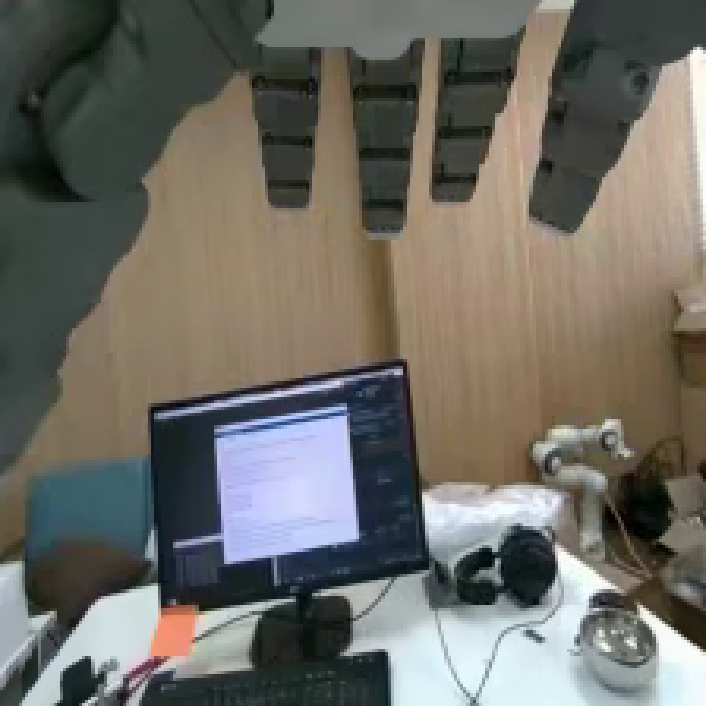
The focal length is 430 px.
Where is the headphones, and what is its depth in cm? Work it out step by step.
Pixel: (524, 559)
Edges: (455, 567), (556, 567)
Apparent size = 556 - 455 = 101 px
True size ≈ 20.9 cm
Distance = focal length * true size / apparent size = 430 * 20.9 / 101 = 89.0 cm
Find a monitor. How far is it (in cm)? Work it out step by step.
Pixel: (300, 490)
Edges: (159, 532), (419, 502)
Apparent size = sqrt((419 - 159)^2 + (532 - 502)^2) = 262 px
True size ≈ 53.1 cm
Distance = focal length * true size / apparent size = 430 * 53.1 / 262 = 87.1 cm
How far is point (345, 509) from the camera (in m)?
0.88
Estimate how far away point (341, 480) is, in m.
0.89
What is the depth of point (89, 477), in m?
2.25
